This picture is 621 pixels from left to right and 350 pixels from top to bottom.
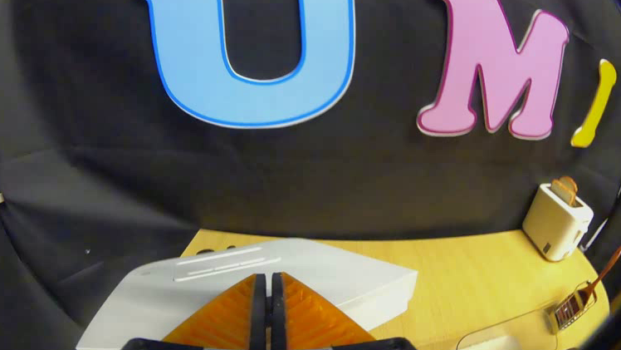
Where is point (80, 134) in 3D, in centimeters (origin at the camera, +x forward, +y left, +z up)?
(37.9, 45.0, 8.8)

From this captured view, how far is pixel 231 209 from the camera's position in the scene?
0.538m

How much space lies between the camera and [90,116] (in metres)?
0.360

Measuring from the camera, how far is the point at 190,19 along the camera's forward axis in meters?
0.279

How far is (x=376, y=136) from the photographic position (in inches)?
16.49

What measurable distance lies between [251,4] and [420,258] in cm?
67.5

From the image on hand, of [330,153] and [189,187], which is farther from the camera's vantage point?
[189,187]

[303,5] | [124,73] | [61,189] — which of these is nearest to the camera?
[303,5]

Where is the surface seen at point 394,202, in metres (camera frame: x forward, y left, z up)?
(0.534, -0.176, -0.065)

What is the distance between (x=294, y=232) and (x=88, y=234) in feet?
1.717

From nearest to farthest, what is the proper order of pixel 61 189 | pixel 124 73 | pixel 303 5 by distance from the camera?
pixel 303 5 < pixel 124 73 < pixel 61 189

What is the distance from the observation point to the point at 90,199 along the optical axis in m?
0.465

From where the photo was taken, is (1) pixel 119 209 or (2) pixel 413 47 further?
(1) pixel 119 209

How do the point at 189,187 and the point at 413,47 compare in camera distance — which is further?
the point at 189,187

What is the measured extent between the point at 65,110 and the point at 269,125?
0.420m

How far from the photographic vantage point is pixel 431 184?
1.645ft

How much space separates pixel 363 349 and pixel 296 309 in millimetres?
47

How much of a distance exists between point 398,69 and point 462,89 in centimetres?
11.9

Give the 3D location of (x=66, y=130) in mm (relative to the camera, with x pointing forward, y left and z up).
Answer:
(370, 492, 99)

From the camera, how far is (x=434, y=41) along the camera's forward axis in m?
0.315

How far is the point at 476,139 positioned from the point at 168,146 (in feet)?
1.827

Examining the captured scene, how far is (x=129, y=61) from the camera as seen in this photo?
30.8cm

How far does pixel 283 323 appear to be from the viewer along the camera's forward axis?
0.315 feet
